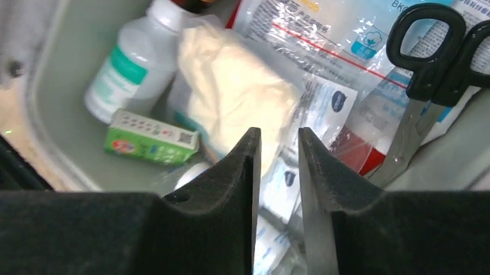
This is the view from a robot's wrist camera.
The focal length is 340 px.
Which direction and how far sideways to align the fingertips with the scissors at pixel (444, 77)? Answer: Something like 7.9 cm to the right.
left or right of the jaws: the green box at pixel (140, 139) Answer: Easy: left.
Report the depth value at the scissors at pixel (444, 77). Answer: 16.0 cm or so.
